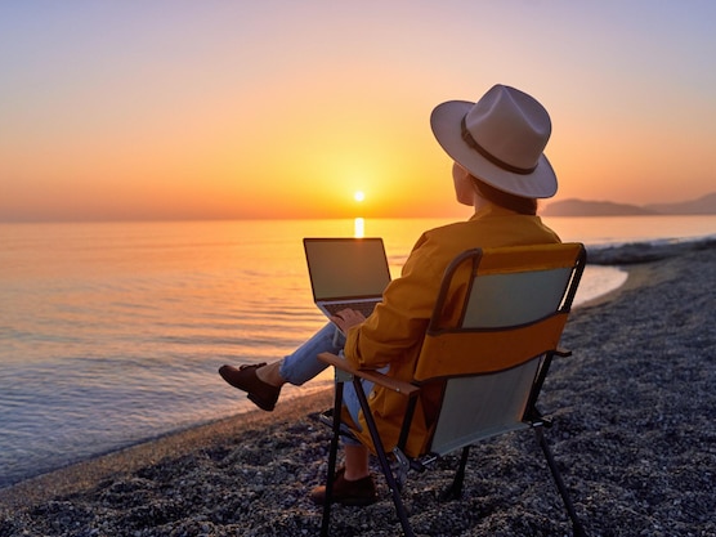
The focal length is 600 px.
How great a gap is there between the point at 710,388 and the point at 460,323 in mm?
4047

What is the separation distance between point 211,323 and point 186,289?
7.93m

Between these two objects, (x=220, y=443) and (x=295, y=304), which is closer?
(x=220, y=443)

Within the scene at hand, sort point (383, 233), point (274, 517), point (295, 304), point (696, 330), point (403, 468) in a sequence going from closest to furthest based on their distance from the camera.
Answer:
point (403, 468) → point (274, 517) → point (696, 330) → point (295, 304) → point (383, 233)

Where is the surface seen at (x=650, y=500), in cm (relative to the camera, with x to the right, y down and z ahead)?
(160, 127, 332)

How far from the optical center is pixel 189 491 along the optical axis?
3665 mm

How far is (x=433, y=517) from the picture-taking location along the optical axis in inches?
123

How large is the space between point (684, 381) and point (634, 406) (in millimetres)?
872

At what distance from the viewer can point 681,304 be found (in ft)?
35.0

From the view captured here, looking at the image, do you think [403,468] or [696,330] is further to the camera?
[696,330]

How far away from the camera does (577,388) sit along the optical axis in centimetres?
565

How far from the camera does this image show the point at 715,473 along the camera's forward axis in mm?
3561

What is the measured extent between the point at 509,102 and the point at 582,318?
944 cm

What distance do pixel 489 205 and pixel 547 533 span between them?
162 centimetres

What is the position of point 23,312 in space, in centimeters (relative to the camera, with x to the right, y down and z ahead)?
(-875, 115, 1567)

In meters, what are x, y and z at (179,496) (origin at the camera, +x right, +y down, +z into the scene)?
(-1.06, 1.36, 3.59)

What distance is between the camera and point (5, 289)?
21160mm

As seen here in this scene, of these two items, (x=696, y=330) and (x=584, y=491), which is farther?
(x=696, y=330)

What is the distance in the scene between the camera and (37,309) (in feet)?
53.2

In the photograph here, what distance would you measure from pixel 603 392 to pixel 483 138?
3.70 metres

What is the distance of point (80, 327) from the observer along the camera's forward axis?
1314 cm

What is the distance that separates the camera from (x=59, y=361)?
969cm

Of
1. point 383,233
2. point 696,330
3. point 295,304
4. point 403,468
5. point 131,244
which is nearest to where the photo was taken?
point 403,468
